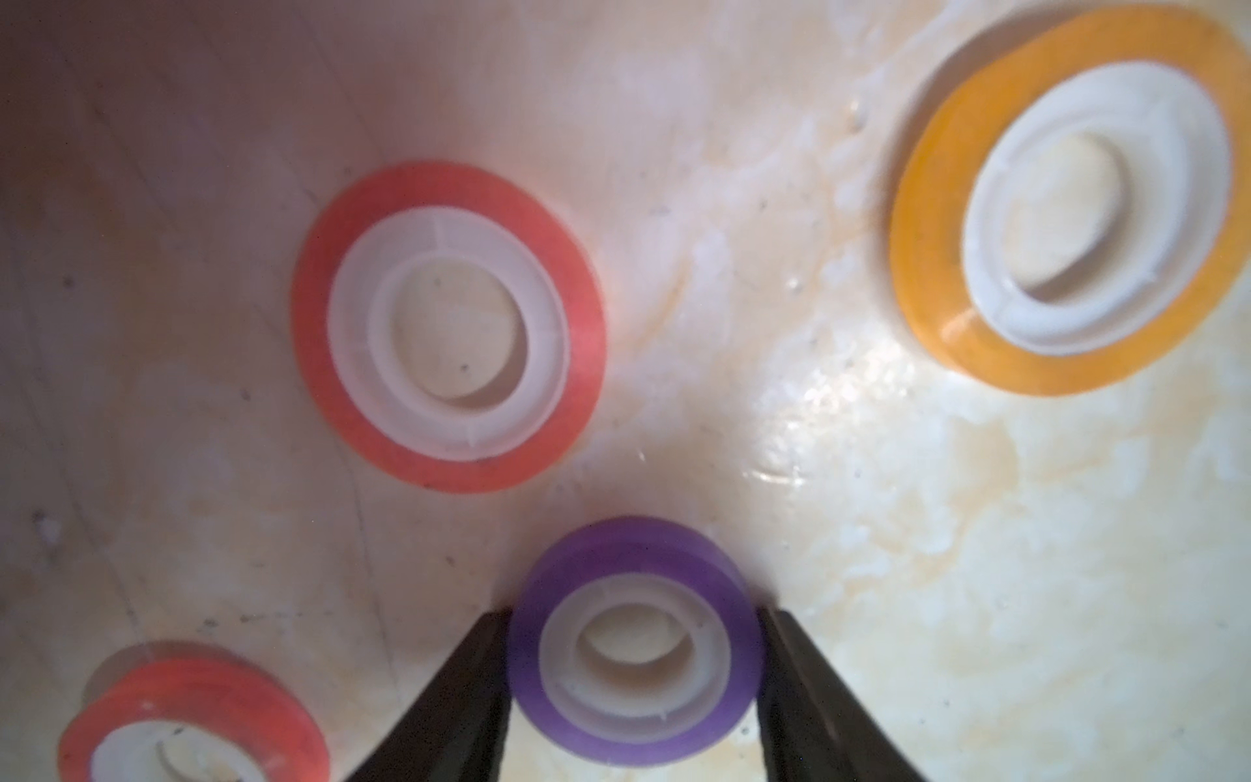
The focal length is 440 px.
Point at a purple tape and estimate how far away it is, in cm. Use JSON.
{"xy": [632, 544], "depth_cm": 8.2}
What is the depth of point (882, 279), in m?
0.077
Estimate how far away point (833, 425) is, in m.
0.084
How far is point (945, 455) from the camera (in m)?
0.086
